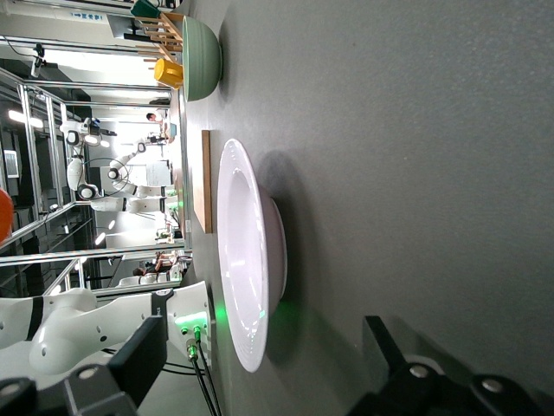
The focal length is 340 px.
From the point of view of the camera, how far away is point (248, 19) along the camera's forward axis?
0.37 m

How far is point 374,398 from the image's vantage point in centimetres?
8.5

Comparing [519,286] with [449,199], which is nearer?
[519,286]

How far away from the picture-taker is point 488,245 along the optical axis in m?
0.11

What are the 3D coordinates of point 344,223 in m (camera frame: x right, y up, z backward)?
(0.037, -0.008, -0.194)

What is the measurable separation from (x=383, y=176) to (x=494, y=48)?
67mm

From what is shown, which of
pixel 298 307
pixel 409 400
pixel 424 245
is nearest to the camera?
pixel 409 400

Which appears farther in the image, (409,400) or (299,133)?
(299,133)

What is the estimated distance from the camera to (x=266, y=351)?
1.209 ft

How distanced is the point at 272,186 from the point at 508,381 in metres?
0.24

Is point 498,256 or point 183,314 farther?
point 183,314

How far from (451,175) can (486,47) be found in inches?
1.64

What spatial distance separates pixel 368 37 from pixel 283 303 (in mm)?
224

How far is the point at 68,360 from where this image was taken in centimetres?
72.7

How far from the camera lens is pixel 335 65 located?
0.19m

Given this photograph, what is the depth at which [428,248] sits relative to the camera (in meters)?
0.13

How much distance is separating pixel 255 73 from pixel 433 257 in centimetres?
28.9

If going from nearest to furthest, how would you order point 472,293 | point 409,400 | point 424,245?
point 409,400 → point 472,293 → point 424,245

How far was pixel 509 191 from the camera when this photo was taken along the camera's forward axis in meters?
0.10

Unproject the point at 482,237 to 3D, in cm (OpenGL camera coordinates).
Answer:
(6.6, -0.9, -10.8)

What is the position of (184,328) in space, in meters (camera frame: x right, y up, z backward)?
(-0.235, -0.296, -0.826)

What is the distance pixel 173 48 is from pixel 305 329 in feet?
3.55

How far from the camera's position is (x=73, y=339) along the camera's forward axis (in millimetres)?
737
